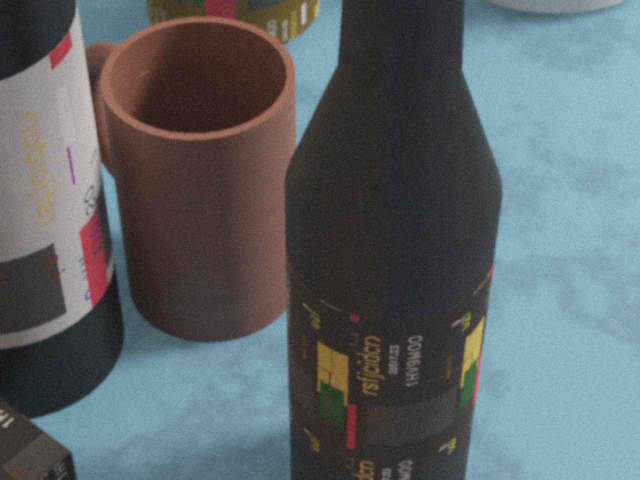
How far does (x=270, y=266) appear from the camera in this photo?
1.675 ft

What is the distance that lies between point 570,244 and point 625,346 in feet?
0.181

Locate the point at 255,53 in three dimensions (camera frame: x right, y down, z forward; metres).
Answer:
(-0.023, -0.066, 0.500)

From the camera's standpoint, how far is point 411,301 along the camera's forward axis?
37.6cm

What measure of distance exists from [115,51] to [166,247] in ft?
0.230

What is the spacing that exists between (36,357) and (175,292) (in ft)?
0.188

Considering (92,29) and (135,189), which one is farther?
(92,29)

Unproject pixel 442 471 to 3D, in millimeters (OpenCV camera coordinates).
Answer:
(39, 73, 443)

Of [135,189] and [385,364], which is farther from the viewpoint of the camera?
[135,189]

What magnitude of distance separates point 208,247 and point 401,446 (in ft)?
0.360

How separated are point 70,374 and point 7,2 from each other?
0.158 m

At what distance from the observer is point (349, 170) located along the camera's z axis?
35.8cm

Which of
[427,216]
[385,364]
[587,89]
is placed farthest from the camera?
[587,89]

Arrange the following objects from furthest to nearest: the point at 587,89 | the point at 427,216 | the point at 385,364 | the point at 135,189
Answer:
the point at 587,89 > the point at 135,189 > the point at 385,364 > the point at 427,216

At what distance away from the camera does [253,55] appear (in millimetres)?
502

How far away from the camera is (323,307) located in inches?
15.26

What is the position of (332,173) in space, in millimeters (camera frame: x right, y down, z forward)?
(3, -17, 361)

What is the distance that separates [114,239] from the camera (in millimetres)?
564

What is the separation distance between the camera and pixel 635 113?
0.619 m

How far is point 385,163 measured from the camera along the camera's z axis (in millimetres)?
353

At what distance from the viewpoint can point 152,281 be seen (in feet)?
1.678

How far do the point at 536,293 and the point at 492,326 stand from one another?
0.082 feet

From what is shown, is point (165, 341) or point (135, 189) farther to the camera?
point (165, 341)
